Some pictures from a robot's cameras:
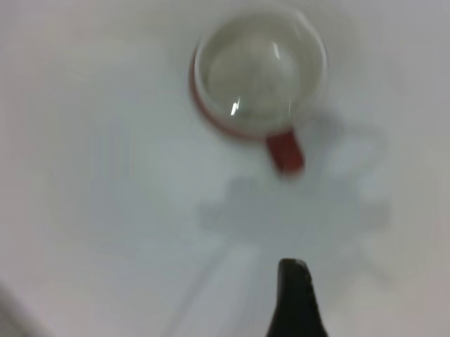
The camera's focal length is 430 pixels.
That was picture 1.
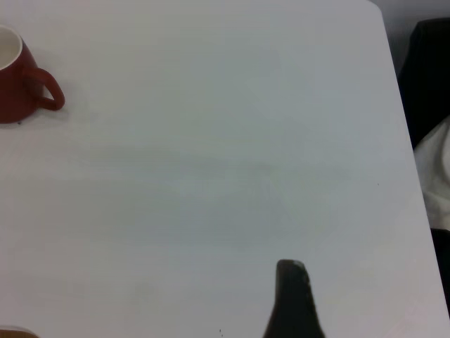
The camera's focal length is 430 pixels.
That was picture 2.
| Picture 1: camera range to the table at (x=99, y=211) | 35.2 cm. |
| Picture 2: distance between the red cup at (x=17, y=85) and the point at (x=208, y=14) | 31.0 cm. |
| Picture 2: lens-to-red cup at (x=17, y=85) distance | 48.7 cm. |
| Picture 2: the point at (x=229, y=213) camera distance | 50.3 cm. |
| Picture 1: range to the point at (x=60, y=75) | 33.9 cm. |
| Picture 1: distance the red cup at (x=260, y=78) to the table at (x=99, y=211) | 16.9 cm. |
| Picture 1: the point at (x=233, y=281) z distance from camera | 36.0 cm. |
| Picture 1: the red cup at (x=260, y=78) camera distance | 32.9 cm. |
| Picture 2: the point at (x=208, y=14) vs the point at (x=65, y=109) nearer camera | The point at (x=65, y=109). |
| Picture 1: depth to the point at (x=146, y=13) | 33.3 cm. |
